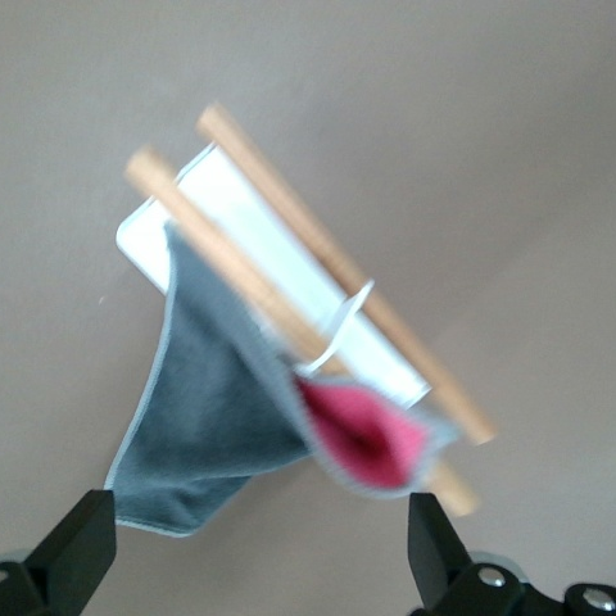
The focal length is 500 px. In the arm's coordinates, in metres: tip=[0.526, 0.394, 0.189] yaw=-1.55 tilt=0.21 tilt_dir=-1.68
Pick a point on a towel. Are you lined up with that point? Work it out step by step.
Towel: at (229, 413)
Where the gripper would land: (227, 376)
Error right in the image ≈ -0.001 m
Error up in the image ≈ -0.027 m
Image right, in the arm's axes = (cos(yaw), sin(yaw)) = (cos(-1.55), sin(-1.55)) = (0.021, -1.000)
Image up, in the arm's axes = (-sin(yaw), cos(yaw)) = (1.000, 0.021)
Move = error right × image right + error up × image up = -0.001 × (0.021, -1.000) + (-0.027) × (1.000, 0.021) = (-0.027, 0.000) m
Target = tip + move = (0.526, 0.394) + (-0.027, 0.000) = (0.499, 0.394) m
Length of the move = √((-0.027)² + 0.000²) = 0.027 m
Lined up (within 0.02 m)? 0.027 ≥ 0.02, so no
